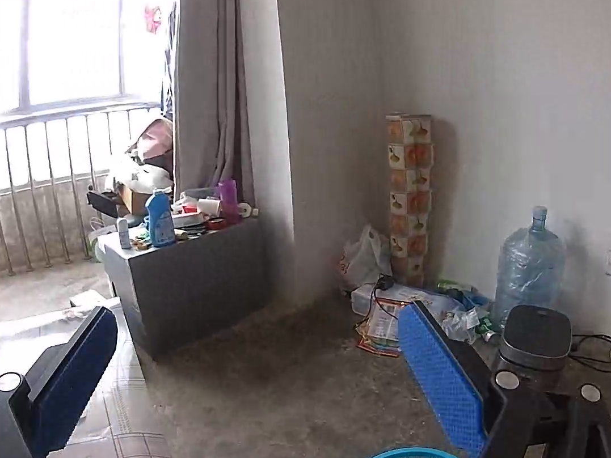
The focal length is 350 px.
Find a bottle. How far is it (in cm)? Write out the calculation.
Location: (159, 204)
Edge pixels: (155, 191), (163, 246)
Apparent span = √((163 - 155)² + (246 - 191)²) = 56 px
Actual span ≈ 19.4 cm
Depth = focal length × actual span / apparent span = 350 × 19.4 / 56 = 121.2 cm
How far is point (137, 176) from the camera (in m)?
1.641
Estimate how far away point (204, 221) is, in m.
1.365
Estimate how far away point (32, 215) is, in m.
2.100
